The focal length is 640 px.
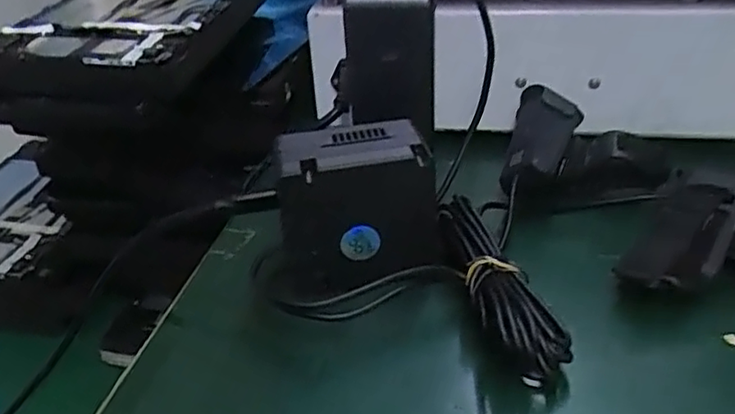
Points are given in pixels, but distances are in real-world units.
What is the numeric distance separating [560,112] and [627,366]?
0.532ft

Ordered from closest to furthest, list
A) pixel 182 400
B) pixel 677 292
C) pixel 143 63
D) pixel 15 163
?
pixel 182 400 → pixel 677 292 → pixel 143 63 → pixel 15 163

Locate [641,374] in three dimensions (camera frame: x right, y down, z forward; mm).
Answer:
(116, 71, 270)

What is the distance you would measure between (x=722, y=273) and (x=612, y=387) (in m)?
0.094

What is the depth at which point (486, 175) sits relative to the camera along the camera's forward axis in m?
0.441

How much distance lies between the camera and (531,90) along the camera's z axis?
41.4 cm

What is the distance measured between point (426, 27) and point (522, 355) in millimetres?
169

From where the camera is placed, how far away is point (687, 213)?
0.318 m

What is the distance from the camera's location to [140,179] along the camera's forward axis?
18.27 inches

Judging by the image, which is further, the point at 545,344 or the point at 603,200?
the point at 603,200

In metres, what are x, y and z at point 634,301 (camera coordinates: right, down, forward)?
(0.125, 0.044, 0.301)

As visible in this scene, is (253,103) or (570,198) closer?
(570,198)

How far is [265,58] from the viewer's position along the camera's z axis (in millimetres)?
605

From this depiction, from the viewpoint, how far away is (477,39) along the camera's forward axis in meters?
0.392

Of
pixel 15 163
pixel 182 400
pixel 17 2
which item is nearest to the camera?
pixel 182 400

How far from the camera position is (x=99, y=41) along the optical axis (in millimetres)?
469

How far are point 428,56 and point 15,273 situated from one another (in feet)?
1.441

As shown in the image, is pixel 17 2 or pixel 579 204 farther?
pixel 17 2

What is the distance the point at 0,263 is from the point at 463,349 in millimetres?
476

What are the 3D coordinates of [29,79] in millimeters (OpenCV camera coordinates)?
(-237, -89, 450)

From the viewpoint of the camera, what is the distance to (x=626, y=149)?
1.192ft

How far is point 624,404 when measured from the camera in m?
0.263
